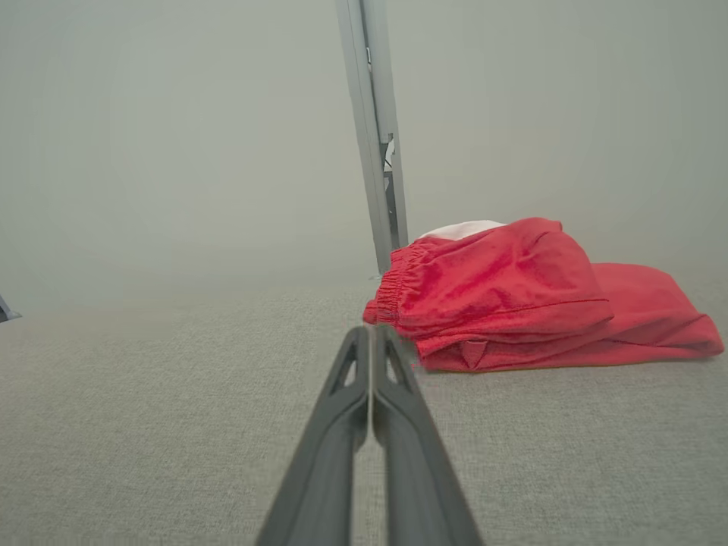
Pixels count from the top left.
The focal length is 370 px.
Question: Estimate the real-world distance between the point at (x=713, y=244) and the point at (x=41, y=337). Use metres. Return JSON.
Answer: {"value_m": 1.095}

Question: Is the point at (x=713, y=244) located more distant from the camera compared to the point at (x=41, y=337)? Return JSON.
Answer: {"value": true}

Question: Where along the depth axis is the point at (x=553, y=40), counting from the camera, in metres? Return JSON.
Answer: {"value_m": 0.583}

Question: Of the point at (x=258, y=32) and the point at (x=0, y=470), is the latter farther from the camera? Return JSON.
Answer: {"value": false}

